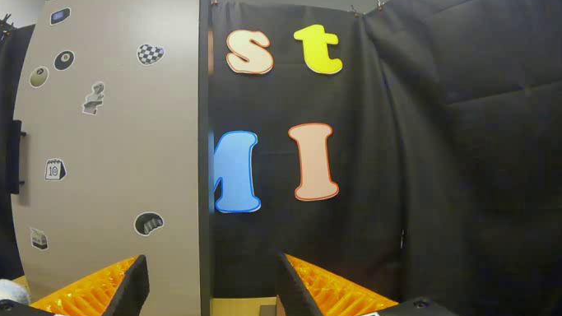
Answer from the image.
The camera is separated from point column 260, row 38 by 102.7 cm.
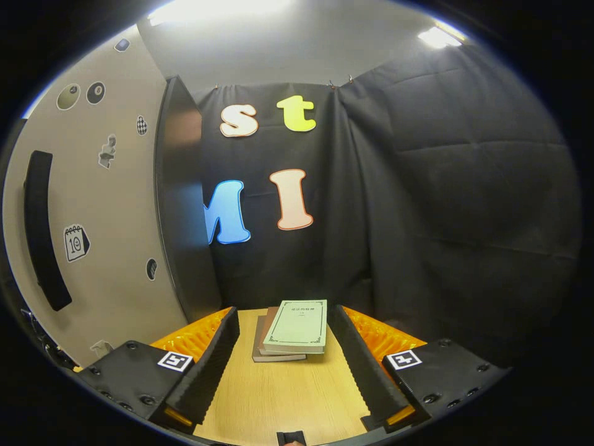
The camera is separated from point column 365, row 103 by 70.4 cm.
